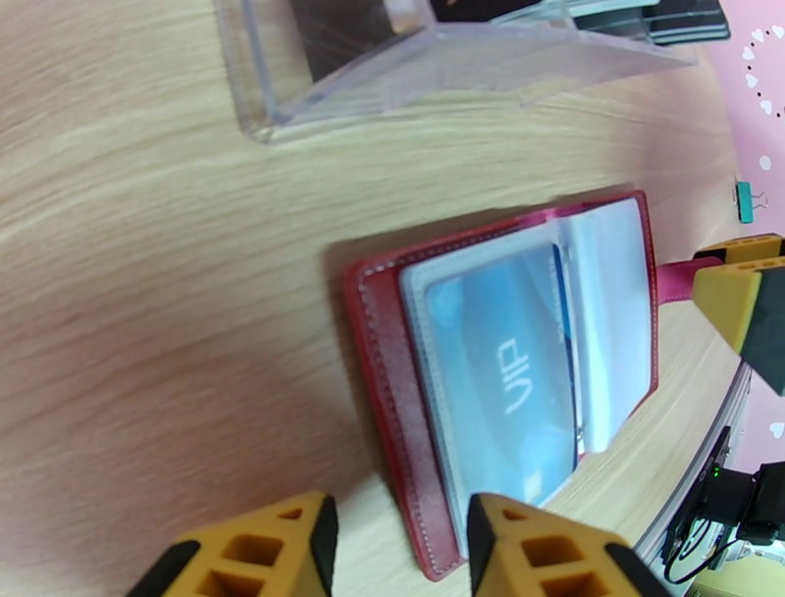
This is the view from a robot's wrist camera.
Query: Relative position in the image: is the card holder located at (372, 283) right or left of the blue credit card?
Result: Left
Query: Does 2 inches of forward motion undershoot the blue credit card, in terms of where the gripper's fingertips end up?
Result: No
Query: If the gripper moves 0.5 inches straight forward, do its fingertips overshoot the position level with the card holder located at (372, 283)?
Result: No
